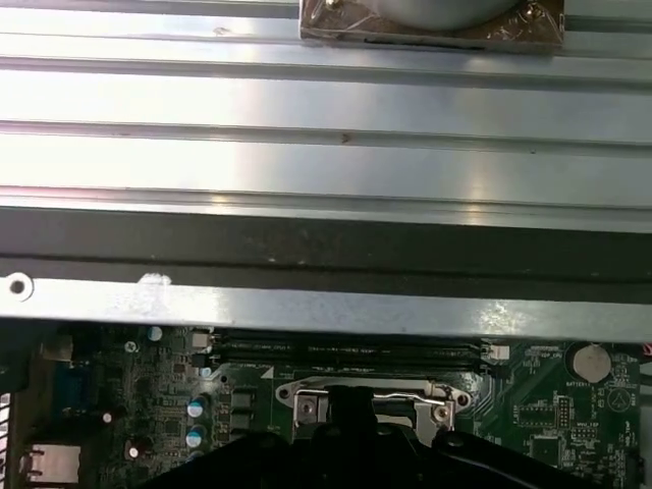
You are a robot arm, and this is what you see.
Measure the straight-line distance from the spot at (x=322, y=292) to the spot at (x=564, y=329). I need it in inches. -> 1.6 in
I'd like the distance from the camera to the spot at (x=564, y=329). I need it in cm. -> 6.7 cm
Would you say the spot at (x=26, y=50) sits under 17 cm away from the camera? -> No
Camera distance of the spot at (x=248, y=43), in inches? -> 9.7 in
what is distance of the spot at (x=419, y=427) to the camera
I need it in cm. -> 20.4 cm
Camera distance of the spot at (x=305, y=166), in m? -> 0.244 m
